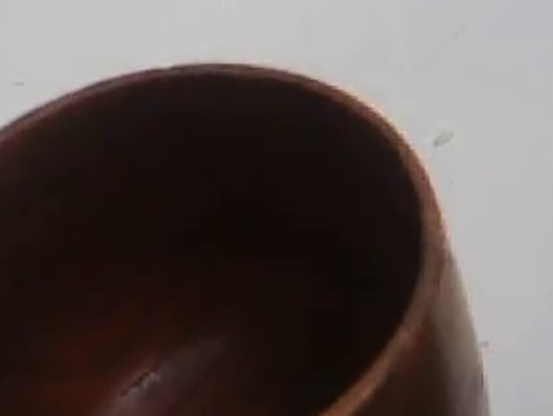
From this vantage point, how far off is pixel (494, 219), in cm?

22.1 cm

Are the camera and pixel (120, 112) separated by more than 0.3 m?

no

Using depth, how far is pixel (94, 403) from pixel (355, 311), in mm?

42 mm

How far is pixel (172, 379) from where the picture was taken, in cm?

15.3 cm

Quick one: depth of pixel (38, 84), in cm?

27.5 cm

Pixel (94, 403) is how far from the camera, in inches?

5.8 in

